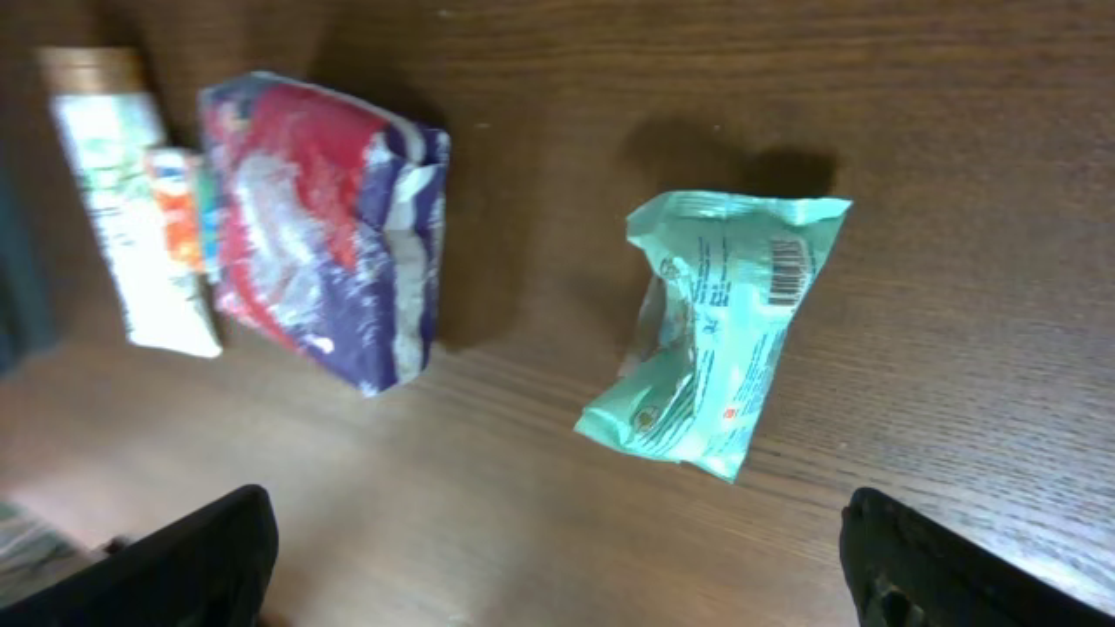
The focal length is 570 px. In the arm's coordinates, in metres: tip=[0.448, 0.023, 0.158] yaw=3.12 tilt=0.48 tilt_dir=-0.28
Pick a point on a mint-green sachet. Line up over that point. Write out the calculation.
Mint-green sachet: pixel (737, 249)
Spot straight below the gripper: (697, 334)
Offset right in the picture: about 0.008 m
Offset up in the picture: about 0.027 m
Picture right, in the arm's axes = (cos(yaw), sin(yaw)) = (cos(3.12), sin(3.12)) = (-1.000, 0.022)
Picture up, in the arm's axes = (-sin(yaw), cos(yaw)) = (-0.022, -1.000)
Move = offset right * picture right + offset up * picture up = 0.008 * (-1.000, 0.022) + 0.027 * (-0.022, -1.000) = (-0.009, -0.027) m
Target = tip + move = (0.448, 0.023) + (-0.009, -0.027) = (0.439, -0.004) m
Distance to move = sqrt((-0.009)^2 + (-0.027)^2) = 0.028 m
Lined up before moving (within 0.02 m)? 0.028 >= 0.02, so no
